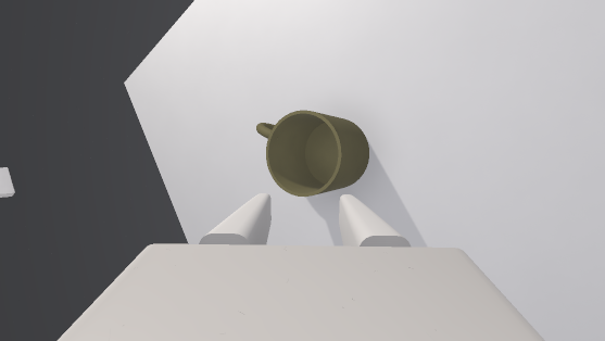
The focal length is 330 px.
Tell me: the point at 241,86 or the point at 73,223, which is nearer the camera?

The point at 241,86

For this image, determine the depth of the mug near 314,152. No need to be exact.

378 millimetres

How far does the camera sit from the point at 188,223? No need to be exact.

492 millimetres

